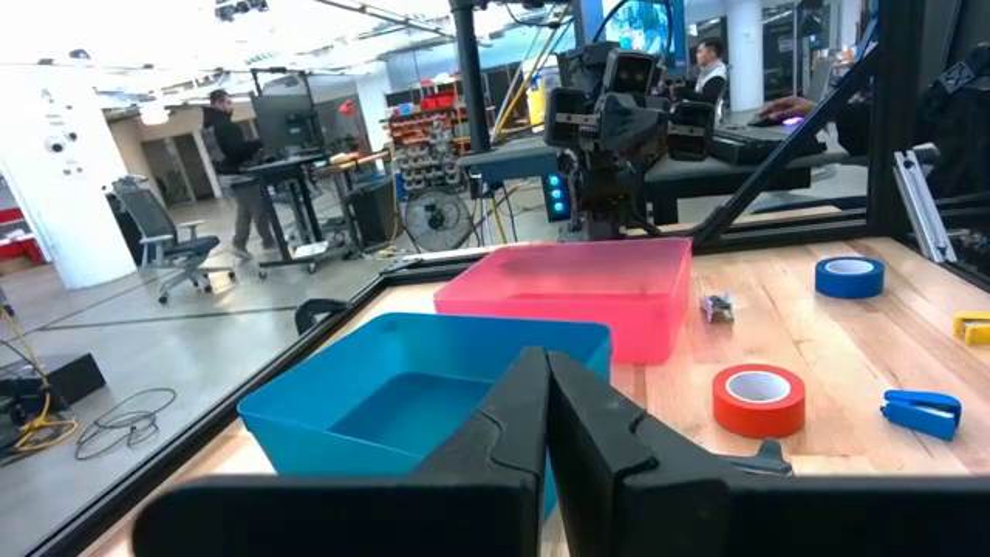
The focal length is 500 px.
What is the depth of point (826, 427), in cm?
34.4
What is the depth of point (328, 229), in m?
4.85
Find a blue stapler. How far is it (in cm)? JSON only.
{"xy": [925, 412], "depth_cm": 31.9}
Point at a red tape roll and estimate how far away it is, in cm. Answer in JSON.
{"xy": [758, 392], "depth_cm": 37.0}
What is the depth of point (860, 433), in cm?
33.2
